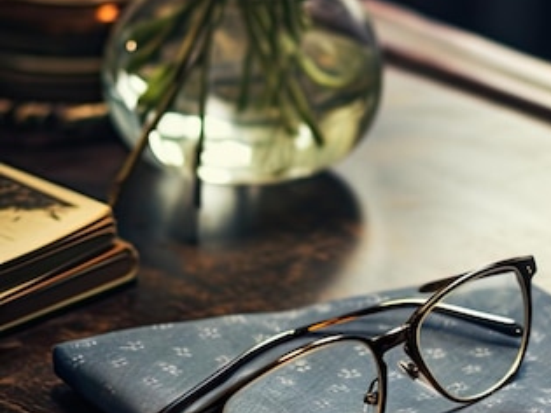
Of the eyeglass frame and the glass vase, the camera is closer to the eyeglass frame.
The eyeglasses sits 0.88 m from the camera.
